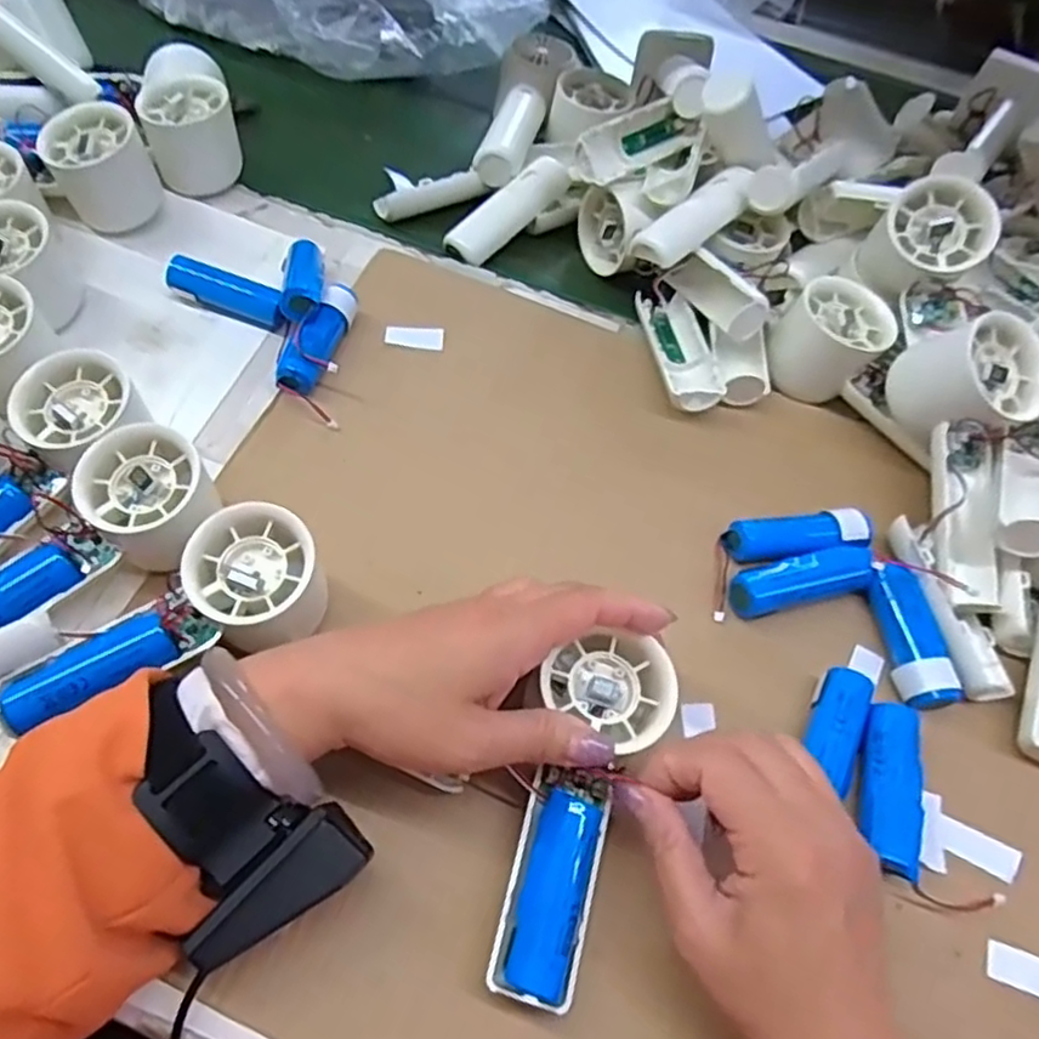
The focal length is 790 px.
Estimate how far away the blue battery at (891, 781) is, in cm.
36.0
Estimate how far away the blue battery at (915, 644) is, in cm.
39.4
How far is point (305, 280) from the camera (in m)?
0.470
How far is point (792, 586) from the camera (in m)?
0.403
